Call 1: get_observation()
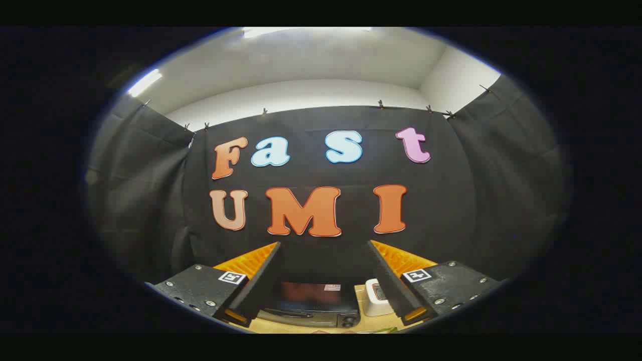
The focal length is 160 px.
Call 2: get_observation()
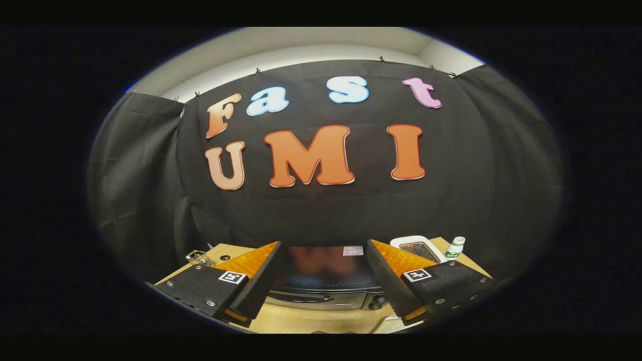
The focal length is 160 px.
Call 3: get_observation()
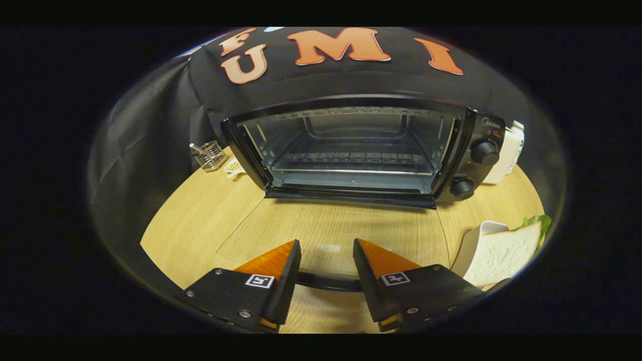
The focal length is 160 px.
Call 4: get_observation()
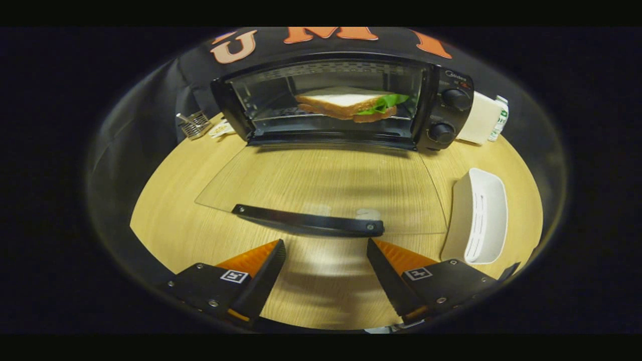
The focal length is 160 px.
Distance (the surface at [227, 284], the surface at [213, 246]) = 6.1in
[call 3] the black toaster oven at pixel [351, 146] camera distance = 13.8in
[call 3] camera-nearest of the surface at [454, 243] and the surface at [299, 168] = The surface at [454, 243]
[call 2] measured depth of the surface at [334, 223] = 30.3in
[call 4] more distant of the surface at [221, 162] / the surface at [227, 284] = The surface at [221, 162]
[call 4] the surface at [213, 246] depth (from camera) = 6.8in
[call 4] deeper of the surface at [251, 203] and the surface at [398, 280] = The surface at [251, 203]
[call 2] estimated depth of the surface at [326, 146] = 28.1in
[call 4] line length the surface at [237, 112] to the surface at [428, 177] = 12.4in
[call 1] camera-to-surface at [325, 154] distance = 35.6in
